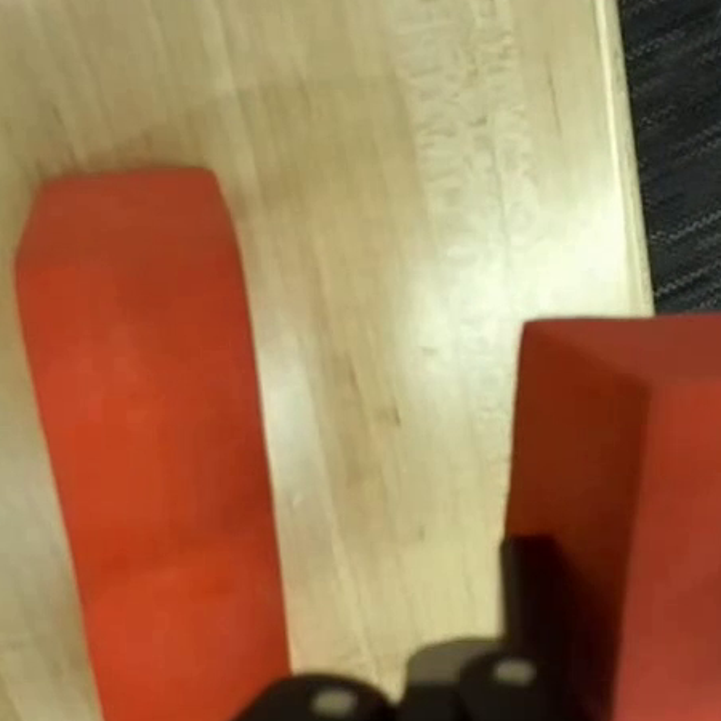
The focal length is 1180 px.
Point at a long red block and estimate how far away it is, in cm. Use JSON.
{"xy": [133, 306], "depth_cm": 18.6}
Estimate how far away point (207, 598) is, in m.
0.212
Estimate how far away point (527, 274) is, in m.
0.282
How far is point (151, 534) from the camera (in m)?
0.204
